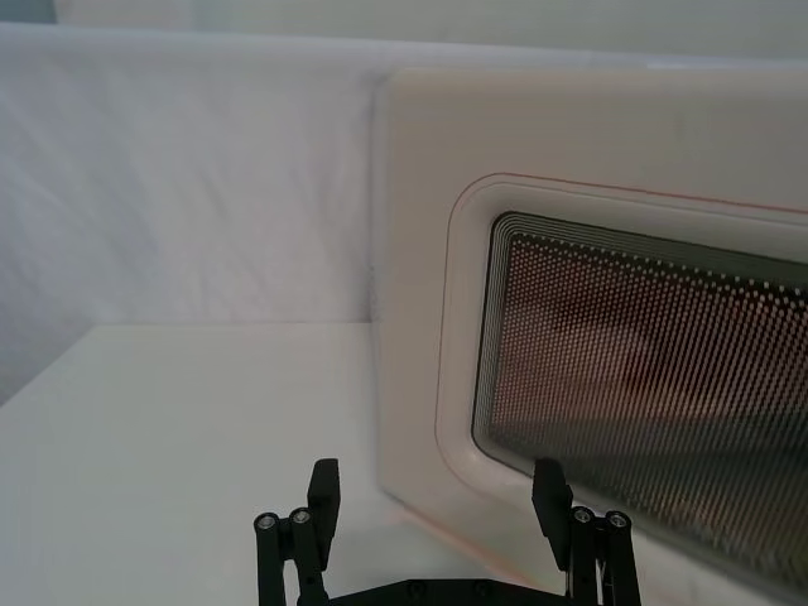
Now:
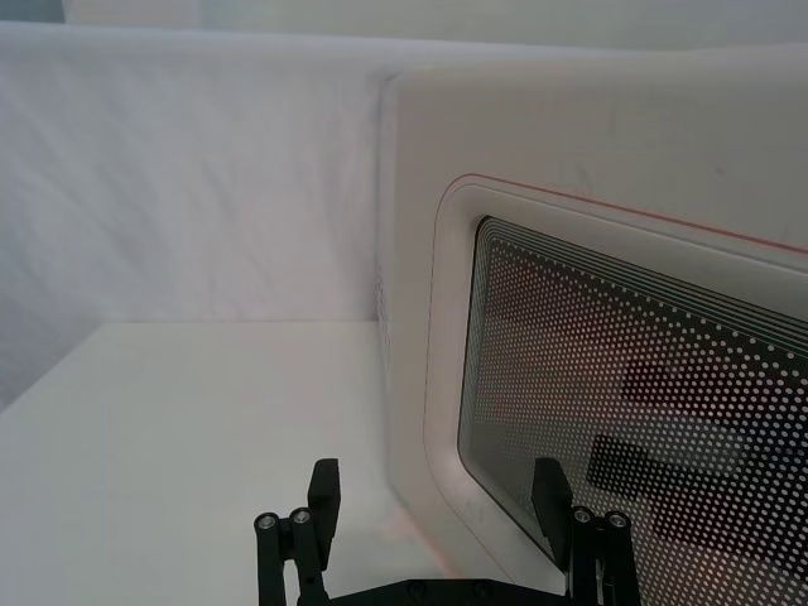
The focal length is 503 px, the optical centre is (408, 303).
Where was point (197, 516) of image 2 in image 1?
[195, 518]
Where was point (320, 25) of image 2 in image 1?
[313, 27]
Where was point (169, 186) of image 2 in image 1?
[163, 187]
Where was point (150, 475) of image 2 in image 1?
[147, 477]
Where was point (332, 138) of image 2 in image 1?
[326, 139]
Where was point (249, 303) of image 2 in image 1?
[243, 305]
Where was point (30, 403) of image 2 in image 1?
[23, 406]
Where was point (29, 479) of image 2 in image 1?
[24, 482]
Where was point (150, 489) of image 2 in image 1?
[147, 490]
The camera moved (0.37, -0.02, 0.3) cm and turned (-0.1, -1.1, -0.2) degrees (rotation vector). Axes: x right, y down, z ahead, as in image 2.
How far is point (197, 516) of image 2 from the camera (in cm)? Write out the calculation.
Match in image 1: (195, 518)
Lens distortion: small
With the camera's turn undone = (195, 518) rotated by (0.1, 1.1, 0.2) degrees = (206, 515)
Shift in x = 206 - 197 = 9 px, too small to triangulate
Depth by eye ≈ 29.6 cm
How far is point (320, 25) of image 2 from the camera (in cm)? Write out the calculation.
Match in image 1: (313, 27)
Lens distortion: small
With the camera's turn undone = (313, 27) rotated by (0.1, 1.1, 0.2) degrees = (324, 26)
Shift in x = 324 - 320 = 4 px, too small to triangulate
Depth by eye ≈ 53.5 cm
